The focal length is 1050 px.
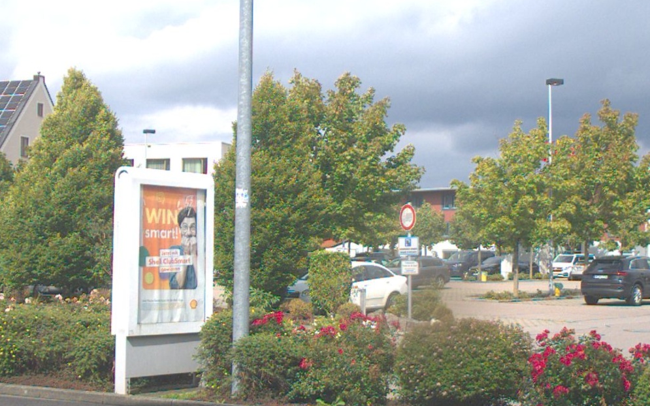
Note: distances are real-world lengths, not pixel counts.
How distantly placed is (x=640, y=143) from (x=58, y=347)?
34079mm

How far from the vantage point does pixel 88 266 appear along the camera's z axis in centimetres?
3205

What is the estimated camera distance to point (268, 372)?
11.5m

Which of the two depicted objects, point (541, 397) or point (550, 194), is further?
point (550, 194)

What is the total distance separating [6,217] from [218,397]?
2326 centimetres

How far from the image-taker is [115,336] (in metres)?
13.7

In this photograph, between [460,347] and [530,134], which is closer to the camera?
[460,347]

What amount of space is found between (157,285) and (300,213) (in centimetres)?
1345

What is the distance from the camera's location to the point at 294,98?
90.9 feet

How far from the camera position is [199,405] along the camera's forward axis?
1116 cm

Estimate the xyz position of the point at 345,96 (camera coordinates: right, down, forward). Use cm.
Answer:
(65, -319, 3330)

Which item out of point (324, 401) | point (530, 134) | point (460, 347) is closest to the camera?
point (460, 347)

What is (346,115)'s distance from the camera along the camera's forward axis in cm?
3139

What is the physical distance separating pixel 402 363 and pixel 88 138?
79.7 ft

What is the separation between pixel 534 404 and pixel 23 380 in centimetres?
681

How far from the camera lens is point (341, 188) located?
29.9 m

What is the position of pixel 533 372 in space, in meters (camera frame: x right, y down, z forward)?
(2.02, 1.56, 10.17)

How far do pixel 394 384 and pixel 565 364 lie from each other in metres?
2.10

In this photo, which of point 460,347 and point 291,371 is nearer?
point 460,347

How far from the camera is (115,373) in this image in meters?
13.6

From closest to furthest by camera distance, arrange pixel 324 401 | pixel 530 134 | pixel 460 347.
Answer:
1. pixel 460 347
2. pixel 324 401
3. pixel 530 134

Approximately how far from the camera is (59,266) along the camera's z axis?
1255 inches

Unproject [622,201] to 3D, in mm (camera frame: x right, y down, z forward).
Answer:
(11676, -64, 41574)
